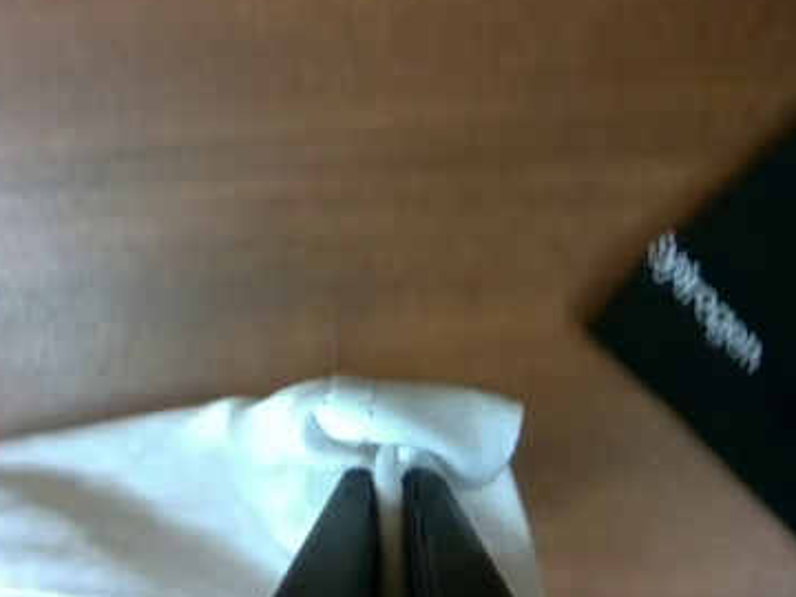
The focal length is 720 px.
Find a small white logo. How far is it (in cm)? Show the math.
Pixel: (673, 266)
Endpoints: (654, 244), (754, 368)
Span in the image = sqrt((754 - 654)^2 + (368 - 244)^2) = 159 px
Physical span: about 4.9 cm
Distance from the camera = focal length * physical span / span in the image = 720 * 4.9 / 159 = 22.2 cm
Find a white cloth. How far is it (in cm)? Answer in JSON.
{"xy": [113, 529], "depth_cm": 26.6}
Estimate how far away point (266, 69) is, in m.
0.25
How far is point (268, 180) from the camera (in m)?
0.25
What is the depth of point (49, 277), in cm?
26.0
